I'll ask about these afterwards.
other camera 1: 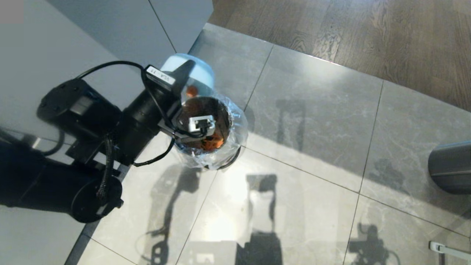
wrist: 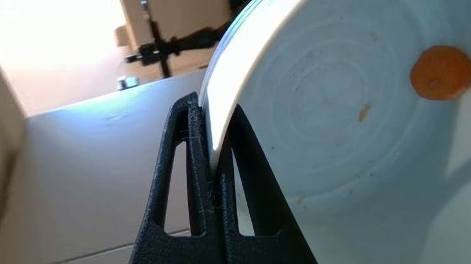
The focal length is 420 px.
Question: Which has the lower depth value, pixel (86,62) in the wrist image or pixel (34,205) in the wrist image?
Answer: pixel (34,205) in the wrist image

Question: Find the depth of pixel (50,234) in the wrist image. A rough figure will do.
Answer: approximately 20 inches

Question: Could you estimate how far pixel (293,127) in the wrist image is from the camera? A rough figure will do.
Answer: approximately 7 inches

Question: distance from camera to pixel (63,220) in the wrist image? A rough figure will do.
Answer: approximately 21 inches

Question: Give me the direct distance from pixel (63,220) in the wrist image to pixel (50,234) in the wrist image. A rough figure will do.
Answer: approximately 1 inch

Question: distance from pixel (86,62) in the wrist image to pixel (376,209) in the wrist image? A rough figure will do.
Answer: approximately 85 inches

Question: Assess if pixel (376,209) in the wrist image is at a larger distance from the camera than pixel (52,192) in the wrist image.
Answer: no

